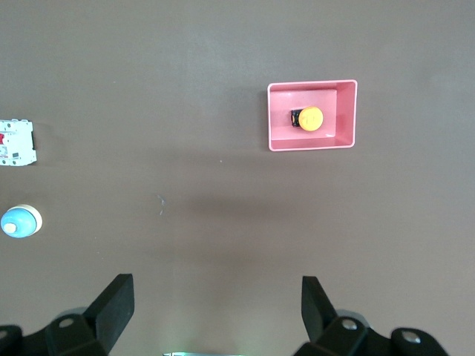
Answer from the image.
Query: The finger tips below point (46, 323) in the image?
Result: No.
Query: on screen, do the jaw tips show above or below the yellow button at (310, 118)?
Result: The jaw tips appear below the yellow button at (310, 118) in the picture.
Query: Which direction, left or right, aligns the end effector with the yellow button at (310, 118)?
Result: Right.
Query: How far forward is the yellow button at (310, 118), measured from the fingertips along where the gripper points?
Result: That'd be 30.5 centimeters.
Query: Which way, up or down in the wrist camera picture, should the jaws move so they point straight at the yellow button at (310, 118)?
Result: Up, in the image.
